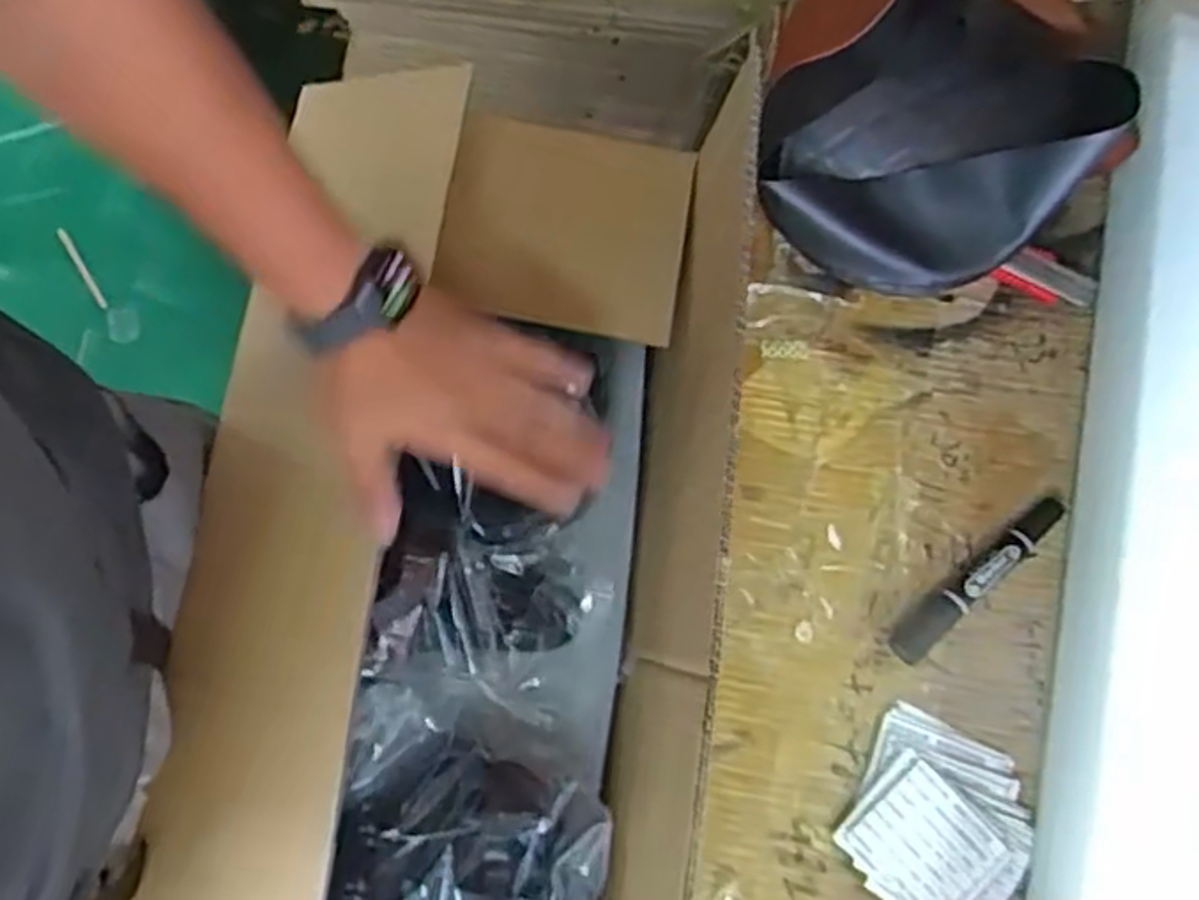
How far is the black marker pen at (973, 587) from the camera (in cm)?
62.2
